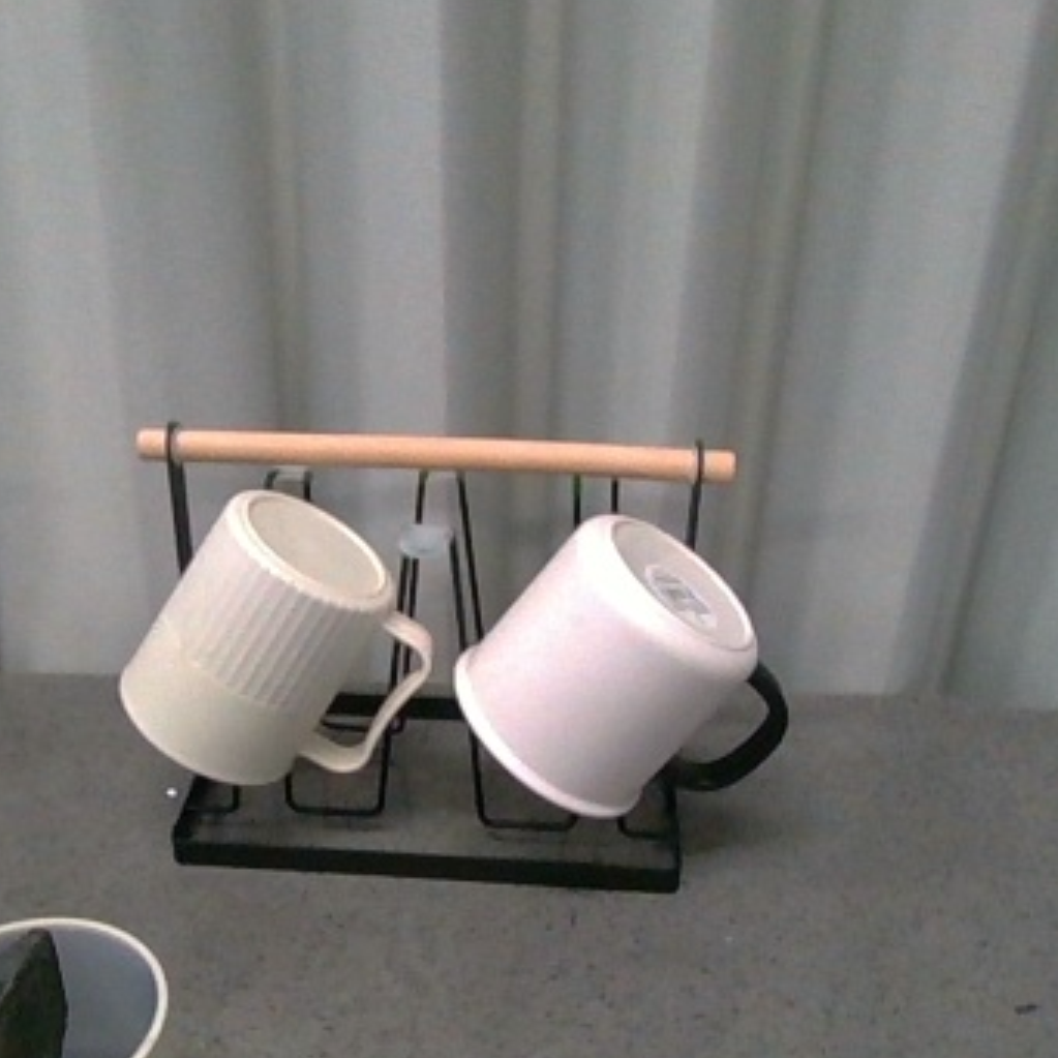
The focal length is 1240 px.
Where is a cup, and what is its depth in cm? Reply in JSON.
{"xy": [277, 606], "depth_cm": 46.4}
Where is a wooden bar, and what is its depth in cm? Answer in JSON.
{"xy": [283, 451], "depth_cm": 52.2}
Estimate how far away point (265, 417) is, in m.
0.64
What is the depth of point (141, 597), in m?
0.68
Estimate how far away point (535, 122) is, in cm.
58.5
